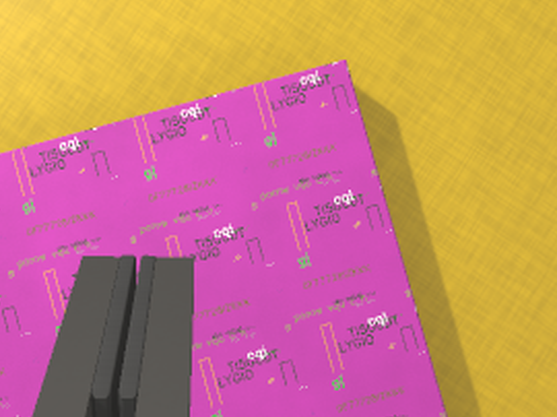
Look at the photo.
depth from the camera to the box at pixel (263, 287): 278 millimetres
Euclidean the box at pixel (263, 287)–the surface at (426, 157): 97 millimetres
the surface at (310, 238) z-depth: 279 millimetres
